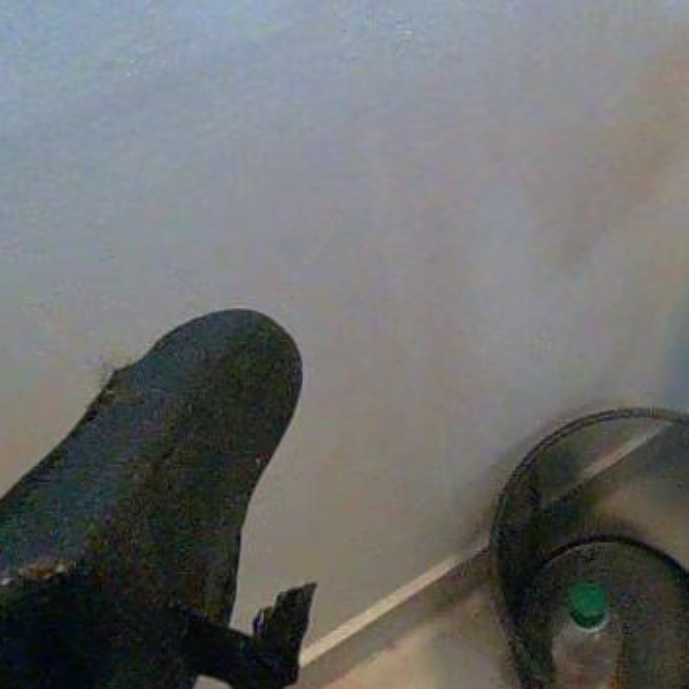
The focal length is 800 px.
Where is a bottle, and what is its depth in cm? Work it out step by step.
Pixel: (586, 645)
Endpoints: (551, 646), (619, 651)
Size in pixels = √((619 - 551)² + (651 - 646)²) = 68 px
True size ≈ 6.1 cm
Depth = focal length × true size / size in pixels = 800 × 6.1 / 68 = 71.8 cm
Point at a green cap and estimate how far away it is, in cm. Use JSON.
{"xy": [586, 598], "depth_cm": 68.1}
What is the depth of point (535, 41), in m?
0.364
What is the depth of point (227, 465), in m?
0.081
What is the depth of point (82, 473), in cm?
6.6
